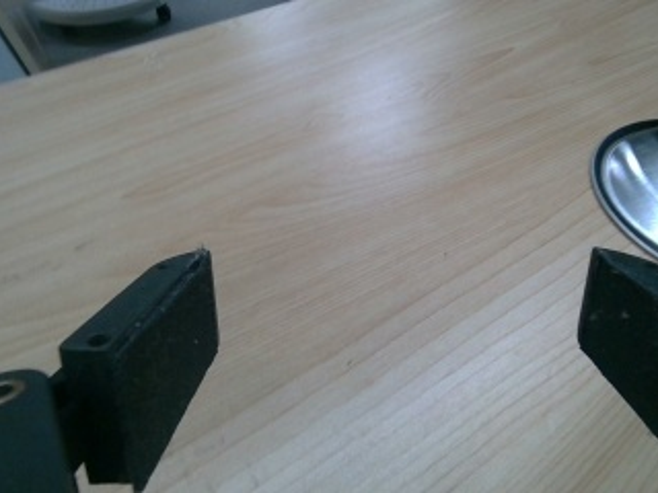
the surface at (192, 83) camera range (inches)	14.2
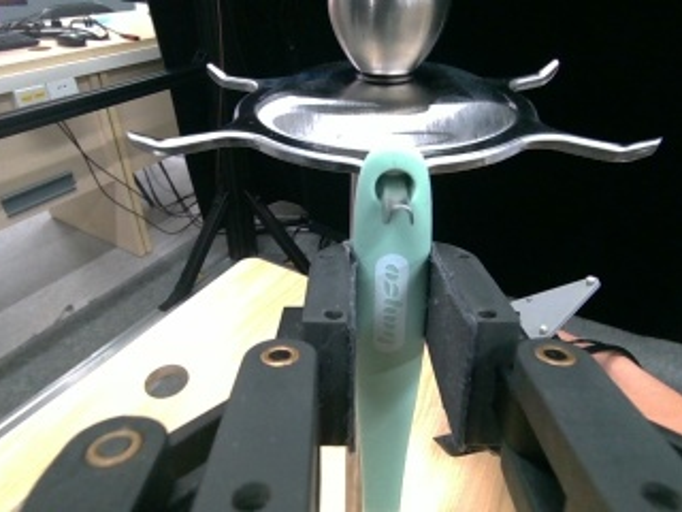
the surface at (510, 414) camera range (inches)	2.9
